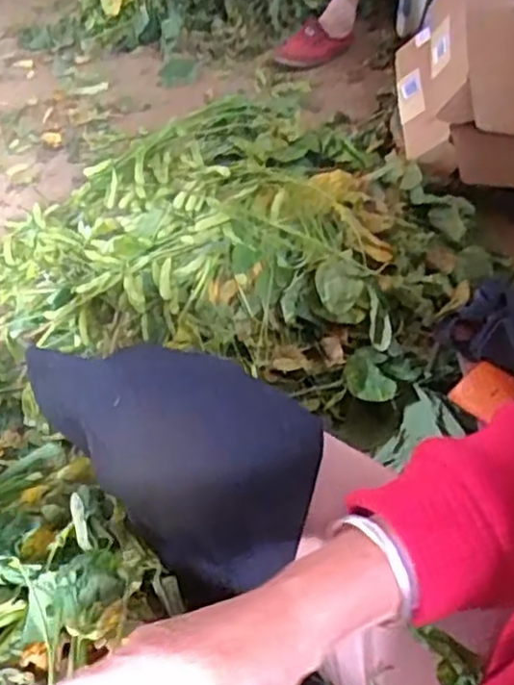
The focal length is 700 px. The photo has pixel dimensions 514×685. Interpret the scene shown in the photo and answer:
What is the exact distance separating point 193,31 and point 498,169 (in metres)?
0.861

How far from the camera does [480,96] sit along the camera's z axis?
114.9cm

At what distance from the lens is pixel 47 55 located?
5.329ft

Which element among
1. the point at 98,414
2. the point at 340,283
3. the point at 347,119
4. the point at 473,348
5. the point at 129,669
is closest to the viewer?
the point at 129,669

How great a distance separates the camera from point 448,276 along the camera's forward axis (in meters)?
1.016

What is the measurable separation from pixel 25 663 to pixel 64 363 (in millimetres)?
222

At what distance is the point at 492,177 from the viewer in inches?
46.11

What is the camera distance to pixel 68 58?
1611mm

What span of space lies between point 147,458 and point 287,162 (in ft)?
2.165

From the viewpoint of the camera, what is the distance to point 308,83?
62.18 inches

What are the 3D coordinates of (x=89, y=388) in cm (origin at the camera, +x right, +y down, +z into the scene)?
(-11.4, 3.1, 46.4)

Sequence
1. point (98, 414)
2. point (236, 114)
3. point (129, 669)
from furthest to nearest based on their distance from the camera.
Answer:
1. point (236, 114)
2. point (98, 414)
3. point (129, 669)

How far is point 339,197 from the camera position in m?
0.980

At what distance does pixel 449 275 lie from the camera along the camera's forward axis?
1017 millimetres

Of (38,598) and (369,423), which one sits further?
(369,423)

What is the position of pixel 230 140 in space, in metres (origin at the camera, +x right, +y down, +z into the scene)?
(-0.041, -0.278, 1.004)

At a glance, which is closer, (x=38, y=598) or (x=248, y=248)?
(x=38, y=598)

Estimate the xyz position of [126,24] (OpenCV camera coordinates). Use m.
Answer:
(-0.307, -0.729, 1.651)

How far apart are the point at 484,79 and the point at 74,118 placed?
0.812 metres

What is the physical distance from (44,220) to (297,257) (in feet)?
1.233

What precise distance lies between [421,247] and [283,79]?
2.407 ft

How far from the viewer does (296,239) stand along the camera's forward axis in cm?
94.1
